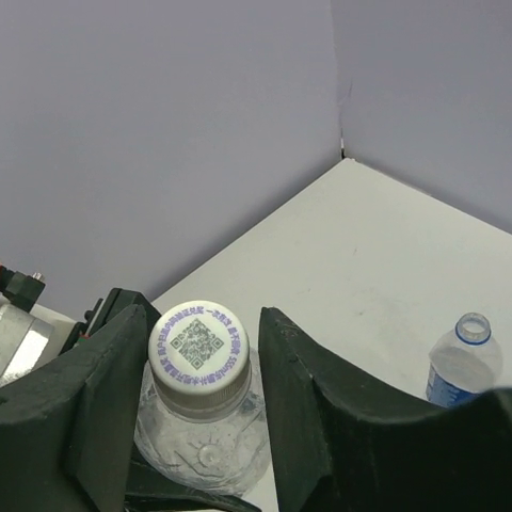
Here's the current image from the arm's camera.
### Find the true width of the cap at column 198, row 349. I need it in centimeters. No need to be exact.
3

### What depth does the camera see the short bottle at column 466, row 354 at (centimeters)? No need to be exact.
45

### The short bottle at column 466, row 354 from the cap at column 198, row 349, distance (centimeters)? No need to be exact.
42

